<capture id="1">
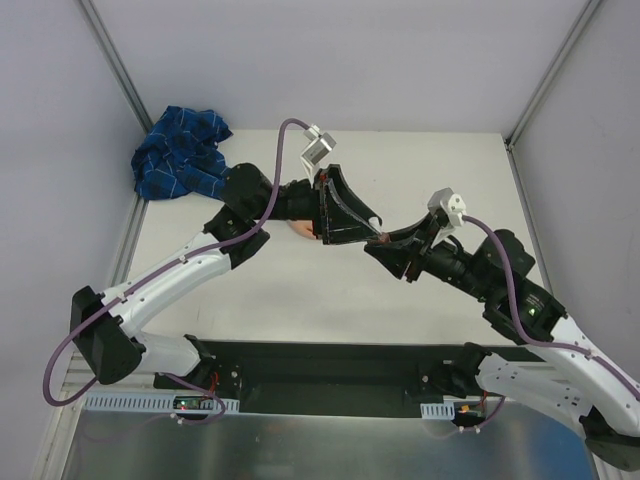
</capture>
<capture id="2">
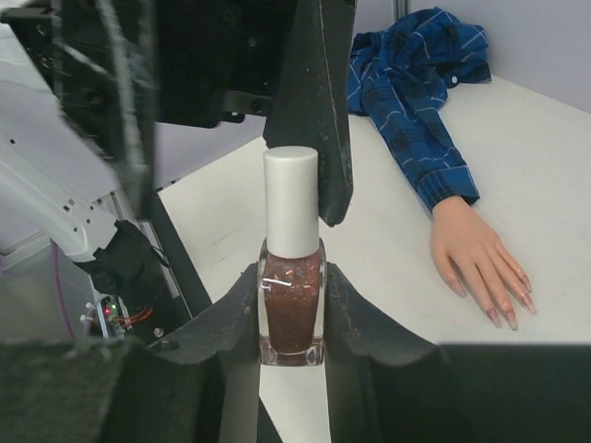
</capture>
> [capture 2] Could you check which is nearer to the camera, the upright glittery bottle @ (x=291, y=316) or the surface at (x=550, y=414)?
surface at (x=550, y=414)
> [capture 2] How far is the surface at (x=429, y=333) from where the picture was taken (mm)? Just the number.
474
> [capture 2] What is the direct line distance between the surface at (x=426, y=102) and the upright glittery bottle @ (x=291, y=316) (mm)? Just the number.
715
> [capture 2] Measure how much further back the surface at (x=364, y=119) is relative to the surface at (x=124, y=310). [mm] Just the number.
183
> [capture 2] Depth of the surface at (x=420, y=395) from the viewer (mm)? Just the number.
38
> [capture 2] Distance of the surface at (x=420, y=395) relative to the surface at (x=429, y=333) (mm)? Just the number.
478
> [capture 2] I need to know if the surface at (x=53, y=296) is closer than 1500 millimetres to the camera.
yep
